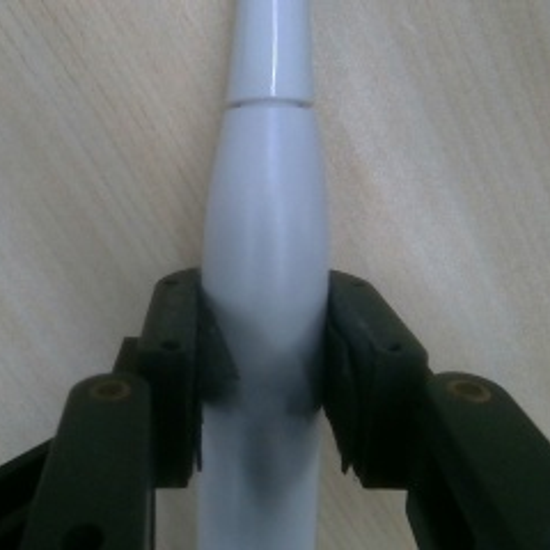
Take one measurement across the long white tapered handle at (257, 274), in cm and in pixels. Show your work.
Physical size: about 2.0 cm
Edge pixels: (202, 274), (326, 276)
Apparent size = sqrt((326 - 202)^2 + (276 - 274)^2) = 124 px
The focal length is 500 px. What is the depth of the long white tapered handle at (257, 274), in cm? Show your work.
Depth = focal length * physical size / apparent size = 500 * 2.0 / 124 = 8.1 cm
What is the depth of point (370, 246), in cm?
10.9
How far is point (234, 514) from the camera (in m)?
0.085
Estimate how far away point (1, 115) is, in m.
0.103
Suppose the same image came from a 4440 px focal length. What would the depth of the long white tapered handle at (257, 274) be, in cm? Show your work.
Depth = focal length * physical size / apparent size = 4440 * 2.0 / 124 = 71.6 cm
